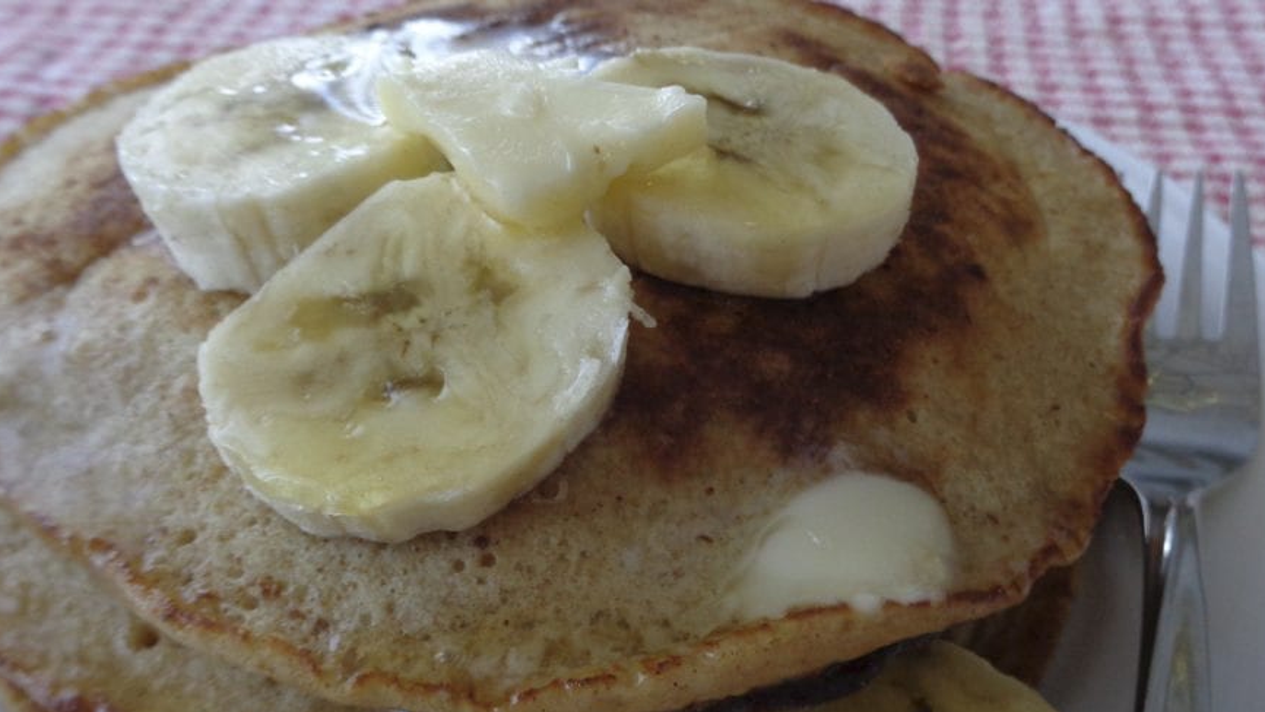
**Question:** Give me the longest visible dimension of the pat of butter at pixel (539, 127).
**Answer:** 2.6 cm

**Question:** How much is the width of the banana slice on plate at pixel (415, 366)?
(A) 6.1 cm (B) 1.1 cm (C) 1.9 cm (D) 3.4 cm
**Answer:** (D) 3.4 cm

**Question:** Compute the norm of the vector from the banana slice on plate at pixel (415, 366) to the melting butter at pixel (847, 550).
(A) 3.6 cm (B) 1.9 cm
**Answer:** (A) 3.6 cm

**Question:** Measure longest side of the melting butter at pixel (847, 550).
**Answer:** 1.8 cm

